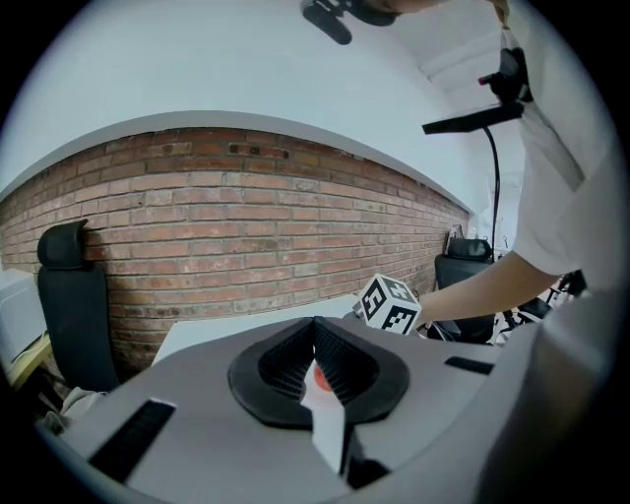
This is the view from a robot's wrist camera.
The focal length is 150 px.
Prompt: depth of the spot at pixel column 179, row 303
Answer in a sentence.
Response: In this image, the depth of the spot at pixel column 179, row 303 is roughly 427 mm.

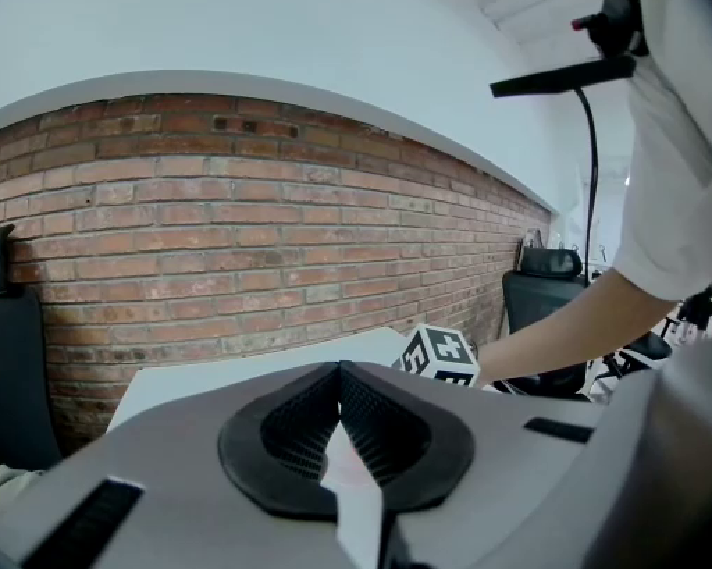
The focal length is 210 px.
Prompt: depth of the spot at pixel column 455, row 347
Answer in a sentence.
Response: In this image, the depth of the spot at pixel column 455, row 347 is roughly 238 mm.

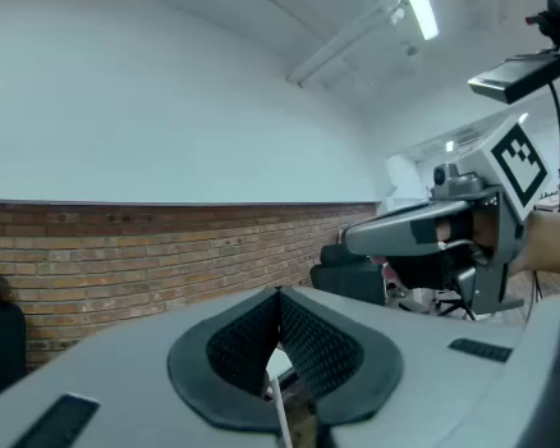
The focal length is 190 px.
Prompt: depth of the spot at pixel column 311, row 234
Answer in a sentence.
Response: In this image, the depth of the spot at pixel column 311, row 234 is roughly 1742 mm.

